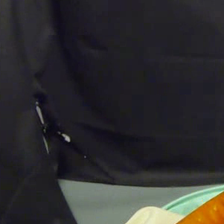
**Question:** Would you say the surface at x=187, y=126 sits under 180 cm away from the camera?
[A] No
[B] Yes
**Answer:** B

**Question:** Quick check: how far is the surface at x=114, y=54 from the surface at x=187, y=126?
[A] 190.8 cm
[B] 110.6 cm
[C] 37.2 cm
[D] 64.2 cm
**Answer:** C

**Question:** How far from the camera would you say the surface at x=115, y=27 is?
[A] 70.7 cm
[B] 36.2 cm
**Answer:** A

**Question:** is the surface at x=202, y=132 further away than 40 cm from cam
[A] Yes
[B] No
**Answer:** A

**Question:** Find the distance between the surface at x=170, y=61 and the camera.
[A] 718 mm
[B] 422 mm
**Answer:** A

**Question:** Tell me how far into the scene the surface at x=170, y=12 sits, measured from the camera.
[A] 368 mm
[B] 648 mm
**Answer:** B

